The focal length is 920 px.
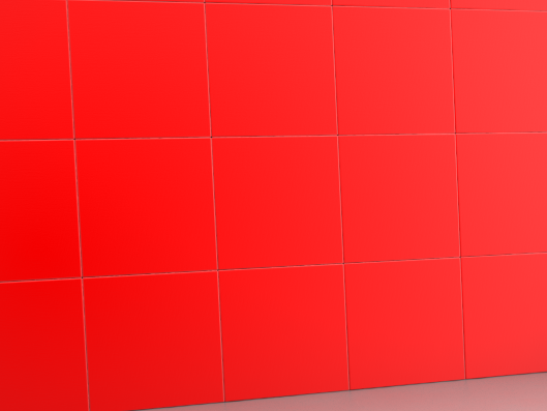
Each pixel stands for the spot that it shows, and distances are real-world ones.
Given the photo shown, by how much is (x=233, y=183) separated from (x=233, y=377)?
0.73 metres

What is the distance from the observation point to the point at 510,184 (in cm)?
377

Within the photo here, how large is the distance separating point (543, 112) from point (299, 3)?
3.67 ft

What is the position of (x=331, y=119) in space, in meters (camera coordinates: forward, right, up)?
(3.59, 0.23, 0.33)

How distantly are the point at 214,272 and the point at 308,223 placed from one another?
42cm

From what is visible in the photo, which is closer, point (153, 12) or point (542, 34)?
point (153, 12)

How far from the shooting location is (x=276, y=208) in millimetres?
3521

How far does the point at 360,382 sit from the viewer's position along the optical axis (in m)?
3.57

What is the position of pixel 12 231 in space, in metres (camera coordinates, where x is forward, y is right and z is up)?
(3.28, -0.92, -0.09)

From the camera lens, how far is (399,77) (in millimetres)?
3672

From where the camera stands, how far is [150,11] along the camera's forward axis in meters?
3.44

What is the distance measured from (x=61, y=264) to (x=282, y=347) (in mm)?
884

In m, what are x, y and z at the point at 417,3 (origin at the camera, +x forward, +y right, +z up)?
(3.71, 0.57, 0.80)

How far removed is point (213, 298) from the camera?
11.3ft

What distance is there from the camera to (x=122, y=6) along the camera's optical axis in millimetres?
3417

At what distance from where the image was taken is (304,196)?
3.55 m

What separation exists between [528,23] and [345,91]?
33.8 inches

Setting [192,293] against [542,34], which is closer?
[192,293]

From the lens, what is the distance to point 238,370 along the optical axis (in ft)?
11.3

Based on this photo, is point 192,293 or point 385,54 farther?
point 385,54

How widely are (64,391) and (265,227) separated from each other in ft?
3.14
